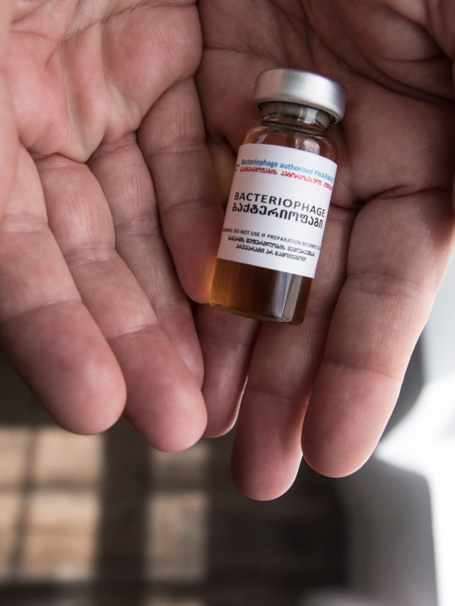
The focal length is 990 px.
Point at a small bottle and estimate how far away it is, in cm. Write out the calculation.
Pixel: (279, 198)
Endpoints: (255, 316), (305, 73)
Size in pixels = √((305 - 255)² + (316 - 73)²) = 248 px
Real size ≈ 5.3 cm
Distance from the camera = focal length · real size / size in pixels = 990 · 5.3 / 248 = 21.2 cm
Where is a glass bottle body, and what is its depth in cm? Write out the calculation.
Pixel: (266, 281)
Endpoints: (254, 317), (297, 105)
Size in pixels = √((297 - 254)² + (317 - 105)²) = 216 px
Real size ≈ 4.7 cm
Distance from the camera = focal length · real size / size in pixels = 990 · 4.7 / 216 = 21.5 cm
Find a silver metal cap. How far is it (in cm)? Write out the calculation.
Pixel: (301, 91)
Endpoints: (256, 81), (345, 99)
Size in pixels = √((345 - 256)² + (99 - 81)²) = 91 px
Real size ≈ 2.0 cm
Distance from the camera = focal length · real size / size in pixels = 990 · 2.0 / 91 = 21.8 cm
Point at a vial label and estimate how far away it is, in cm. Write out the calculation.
Pixel: (277, 208)
Endpoints: (265, 267), (289, 147)
Size in pixels = √((289 - 265)² + (267 - 147)²) = 122 px
Real size ≈ 2.6 cm
Distance from the camera = focal length · real size / size in pixels = 990 · 2.6 / 122 = 21.1 cm
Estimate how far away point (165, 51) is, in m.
0.237
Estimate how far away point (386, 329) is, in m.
0.211
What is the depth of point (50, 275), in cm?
19.5
